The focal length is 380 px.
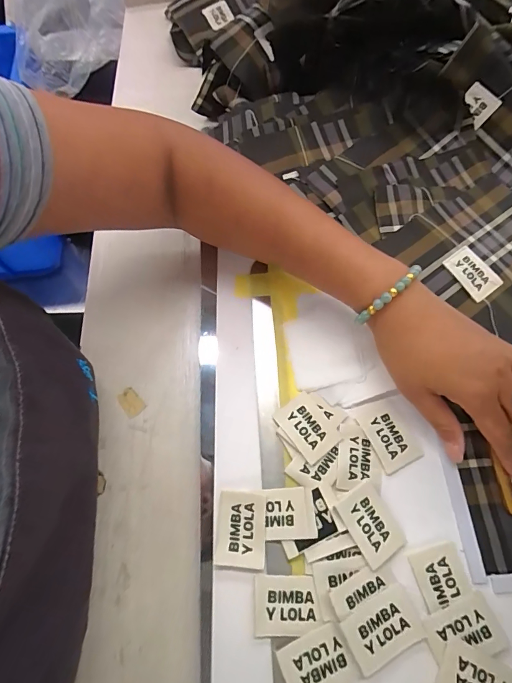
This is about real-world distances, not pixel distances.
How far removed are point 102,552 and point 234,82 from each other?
474 mm

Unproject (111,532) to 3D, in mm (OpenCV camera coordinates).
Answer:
(-113, 149, 305)

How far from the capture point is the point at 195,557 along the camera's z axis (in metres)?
0.29

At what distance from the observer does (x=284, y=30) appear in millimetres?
391

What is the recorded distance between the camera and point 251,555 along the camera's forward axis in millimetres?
272

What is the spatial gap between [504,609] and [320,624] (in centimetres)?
12.6

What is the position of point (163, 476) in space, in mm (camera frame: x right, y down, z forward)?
(-76, 111, 318)

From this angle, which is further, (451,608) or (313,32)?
(313,32)

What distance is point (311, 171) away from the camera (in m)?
0.39

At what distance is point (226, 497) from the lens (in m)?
0.29

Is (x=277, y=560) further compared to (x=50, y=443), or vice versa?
(x=277, y=560)

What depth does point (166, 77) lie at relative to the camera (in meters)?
0.54

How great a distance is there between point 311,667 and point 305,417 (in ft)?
0.52

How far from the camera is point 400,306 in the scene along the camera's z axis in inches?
10.92

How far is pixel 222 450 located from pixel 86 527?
10.5 centimetres

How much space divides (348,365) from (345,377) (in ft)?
0.04

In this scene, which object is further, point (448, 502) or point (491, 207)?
point (491, 207)

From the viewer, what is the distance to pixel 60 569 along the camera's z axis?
0.722 feet

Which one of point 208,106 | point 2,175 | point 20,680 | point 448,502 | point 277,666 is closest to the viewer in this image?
point 20,680

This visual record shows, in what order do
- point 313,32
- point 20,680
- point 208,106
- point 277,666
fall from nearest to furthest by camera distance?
point 20,680 < point 277,666 < point 313,32 < point 208,106

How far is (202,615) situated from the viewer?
27.1cm

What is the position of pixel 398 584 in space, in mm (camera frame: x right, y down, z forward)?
(98, 166, 264)

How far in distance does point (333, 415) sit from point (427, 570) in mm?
123
